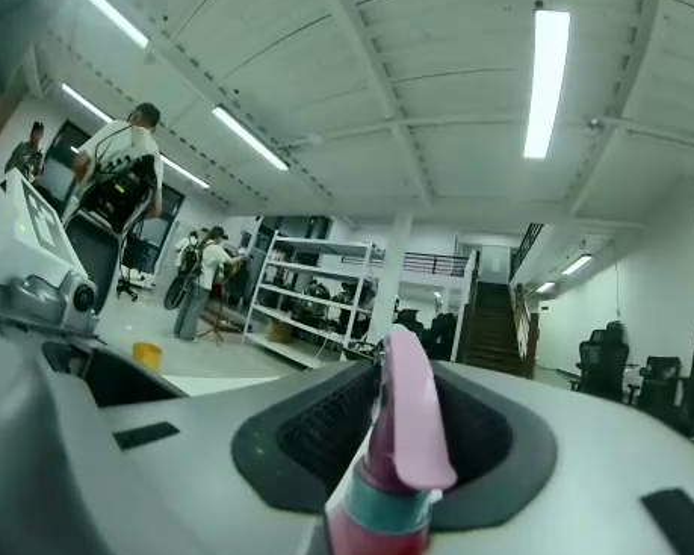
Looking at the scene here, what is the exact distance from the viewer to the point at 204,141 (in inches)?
123.56

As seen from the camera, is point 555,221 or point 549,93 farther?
point 555,221

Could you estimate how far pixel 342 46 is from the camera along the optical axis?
4.368 ft

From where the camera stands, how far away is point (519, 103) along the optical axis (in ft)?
4.106

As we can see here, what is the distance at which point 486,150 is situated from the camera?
6.331ft

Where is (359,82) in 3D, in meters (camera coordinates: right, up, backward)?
(0.041, 1.750, -1.653)

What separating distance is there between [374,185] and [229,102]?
2.289 m

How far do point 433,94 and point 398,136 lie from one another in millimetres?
580

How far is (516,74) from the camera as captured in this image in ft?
3.390

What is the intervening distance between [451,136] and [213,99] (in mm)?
2748

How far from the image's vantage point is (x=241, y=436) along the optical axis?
55mm

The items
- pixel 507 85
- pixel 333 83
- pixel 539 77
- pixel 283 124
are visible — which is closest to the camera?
pixel 539 77

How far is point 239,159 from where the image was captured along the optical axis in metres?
3.487

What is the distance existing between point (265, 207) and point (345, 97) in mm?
3328

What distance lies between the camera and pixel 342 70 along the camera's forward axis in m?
1.572

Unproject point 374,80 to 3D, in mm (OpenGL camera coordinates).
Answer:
(166, 1652, -1525)

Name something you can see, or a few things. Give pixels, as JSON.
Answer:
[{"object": "teal collar", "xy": [390, 507]}]

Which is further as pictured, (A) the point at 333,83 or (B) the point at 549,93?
(A) the point at 333,83
